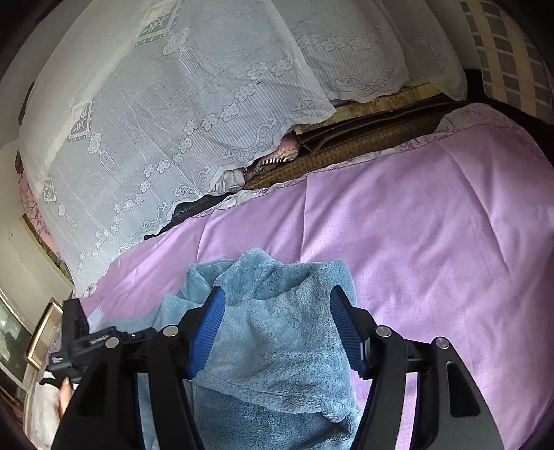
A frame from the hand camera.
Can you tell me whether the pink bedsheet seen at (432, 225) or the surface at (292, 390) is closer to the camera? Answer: the surface at (292, 390)
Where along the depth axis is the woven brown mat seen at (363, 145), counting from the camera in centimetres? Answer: approx. 45.1cm
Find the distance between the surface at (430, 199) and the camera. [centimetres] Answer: approx. 22.4cm
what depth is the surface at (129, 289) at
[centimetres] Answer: approx. 45.6cm
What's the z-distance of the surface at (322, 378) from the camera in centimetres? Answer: approx. 14.0cm
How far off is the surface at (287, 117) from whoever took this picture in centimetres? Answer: approx. 42.7cm
